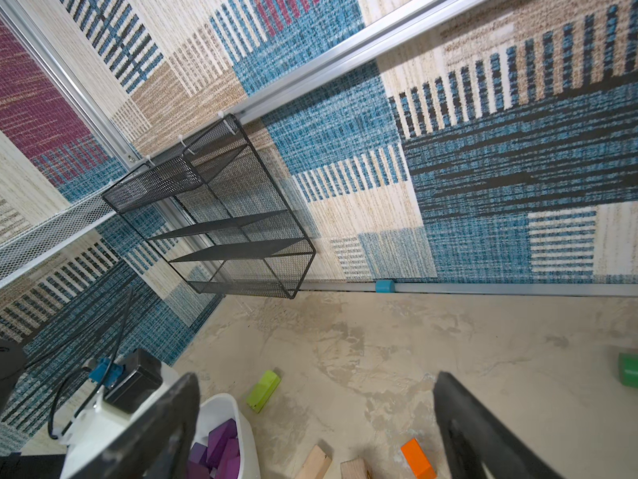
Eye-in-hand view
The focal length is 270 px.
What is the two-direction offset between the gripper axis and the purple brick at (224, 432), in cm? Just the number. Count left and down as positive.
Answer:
[14.8, 35.5]
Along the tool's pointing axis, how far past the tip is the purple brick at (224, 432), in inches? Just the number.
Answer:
7.4
